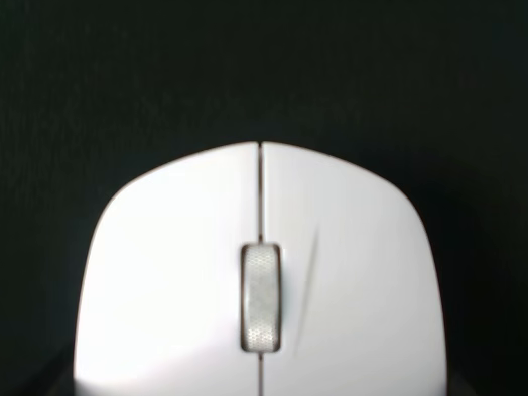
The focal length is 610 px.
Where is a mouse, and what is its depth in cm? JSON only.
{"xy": [261, 303], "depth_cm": 9.0}
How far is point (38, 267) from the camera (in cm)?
12.7
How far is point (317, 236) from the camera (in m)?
0.094
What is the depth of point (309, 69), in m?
0.118
